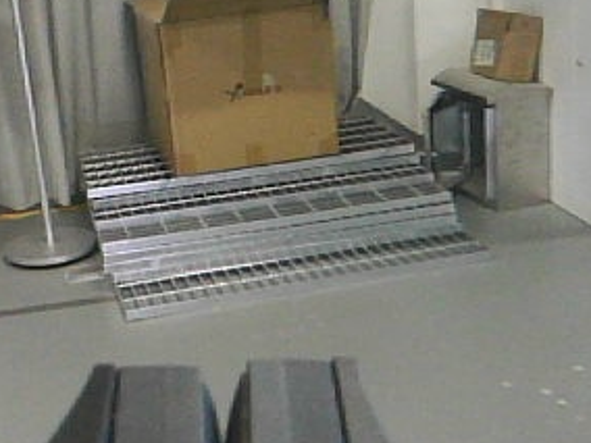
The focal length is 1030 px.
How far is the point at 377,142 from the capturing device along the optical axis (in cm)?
304.9

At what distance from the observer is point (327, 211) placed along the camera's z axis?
2762 millimetres

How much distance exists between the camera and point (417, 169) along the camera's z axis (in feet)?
9.700

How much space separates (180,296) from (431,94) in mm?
1299

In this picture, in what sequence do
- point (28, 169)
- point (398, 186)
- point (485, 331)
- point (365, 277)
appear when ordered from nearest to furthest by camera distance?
point (485, 331) → point (365, 277) → point (398, 186) → point (28, 169)

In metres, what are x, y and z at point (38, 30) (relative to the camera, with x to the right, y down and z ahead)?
(-0.795, -0.593, 3.109)

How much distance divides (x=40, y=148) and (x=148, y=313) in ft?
3.140

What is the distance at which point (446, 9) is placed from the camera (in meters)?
3.373

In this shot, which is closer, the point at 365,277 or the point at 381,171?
the point at 365,277

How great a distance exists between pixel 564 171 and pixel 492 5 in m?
0.634

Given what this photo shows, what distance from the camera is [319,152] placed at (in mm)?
2940

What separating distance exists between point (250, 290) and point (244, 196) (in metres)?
0.358

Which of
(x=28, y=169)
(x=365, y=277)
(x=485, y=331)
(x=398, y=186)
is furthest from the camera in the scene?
(x=28, y=169)

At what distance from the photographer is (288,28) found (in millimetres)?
2797

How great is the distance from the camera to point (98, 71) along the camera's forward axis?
3318mm

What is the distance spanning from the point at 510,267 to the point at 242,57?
2.944 ft

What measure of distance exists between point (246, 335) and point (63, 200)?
1159 mm

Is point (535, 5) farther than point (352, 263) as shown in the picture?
Yes

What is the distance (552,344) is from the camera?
7.376 feet

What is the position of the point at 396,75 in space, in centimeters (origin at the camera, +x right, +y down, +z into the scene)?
(34.4, -49.9, 352.3)

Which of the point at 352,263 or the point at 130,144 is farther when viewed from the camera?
the point at 130,144

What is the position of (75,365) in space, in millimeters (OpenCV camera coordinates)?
(-488, 319, 2270)

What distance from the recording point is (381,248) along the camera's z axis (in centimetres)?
276.7
